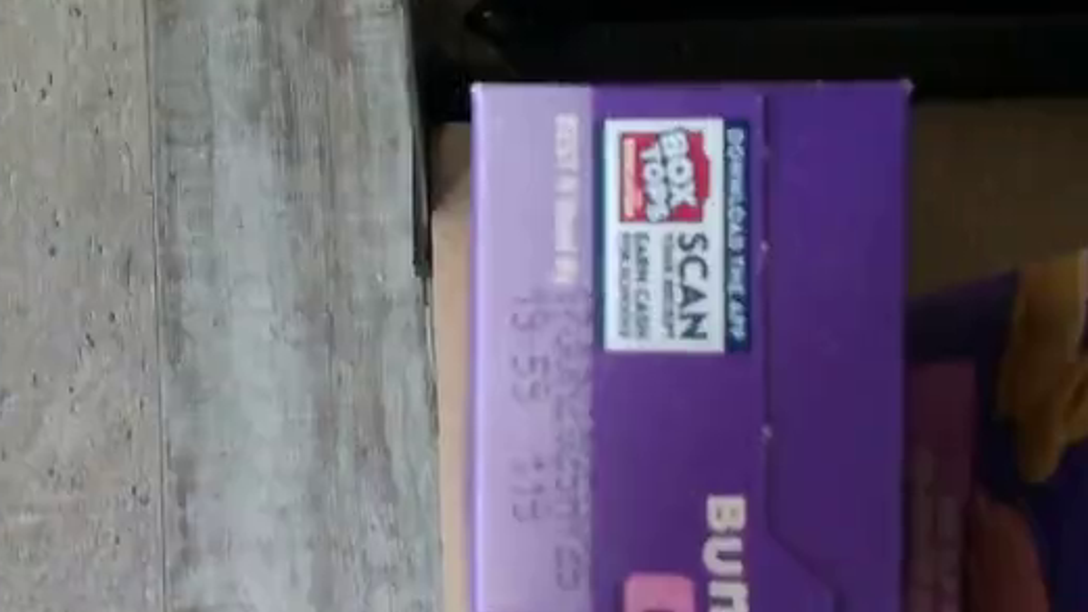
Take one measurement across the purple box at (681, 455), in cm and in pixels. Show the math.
Physical size: about 4.5 cm
Edge pixels: (470, 455), (901, 455)
Size in pixels = 901 - 470 = 431 px
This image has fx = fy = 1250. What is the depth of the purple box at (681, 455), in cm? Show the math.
Distance from the camera = focal length * physical size / size in pixels = 1250 * 4.5 / 431 = 13.1 cm
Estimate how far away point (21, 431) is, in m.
0.405
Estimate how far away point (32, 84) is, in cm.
41.4
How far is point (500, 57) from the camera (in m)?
0.292
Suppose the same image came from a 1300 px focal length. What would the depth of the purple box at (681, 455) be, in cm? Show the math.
Distance from the camera = focal length * physical size / size in pixels = 1300 * 4.5 / 431 = 13.6 cm
